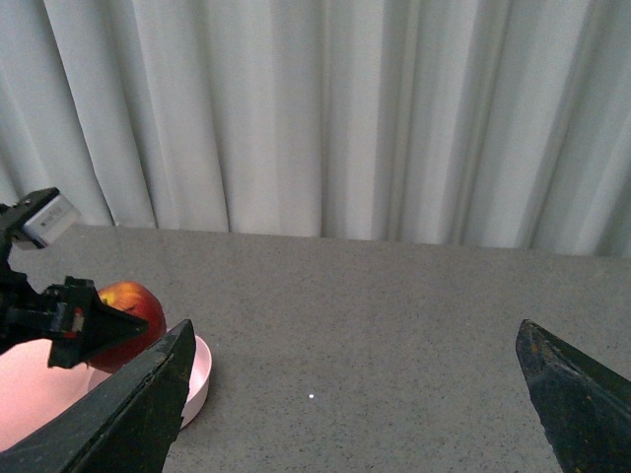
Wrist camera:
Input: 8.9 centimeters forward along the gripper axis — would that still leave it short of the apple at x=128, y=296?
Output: Yes.
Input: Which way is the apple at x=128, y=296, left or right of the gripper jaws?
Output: In the photo, the apple at x=128, y=296 is found to the left of the gripper.
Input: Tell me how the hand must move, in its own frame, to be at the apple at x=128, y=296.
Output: In the end effector's own frame, reaching the apple at x=128, y=296 takes a move of 17.4 centimeters left, 14.5 centimeters down and 19.8 centimeters forward.
